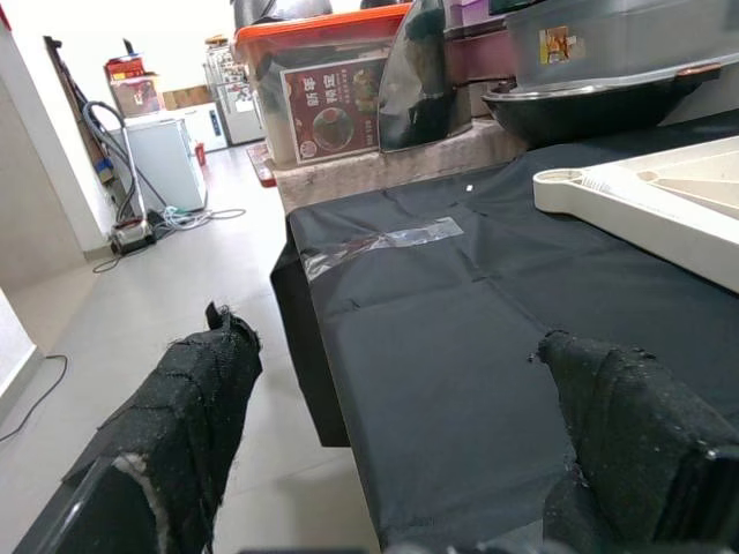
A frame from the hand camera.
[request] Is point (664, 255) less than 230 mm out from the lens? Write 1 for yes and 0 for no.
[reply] 0
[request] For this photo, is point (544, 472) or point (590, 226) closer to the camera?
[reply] point (544, 472)
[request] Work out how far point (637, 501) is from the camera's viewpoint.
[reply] 71 mm
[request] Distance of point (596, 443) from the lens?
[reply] 83 mm
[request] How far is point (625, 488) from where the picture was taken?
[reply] 75 mm
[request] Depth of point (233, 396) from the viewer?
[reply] 90 mm
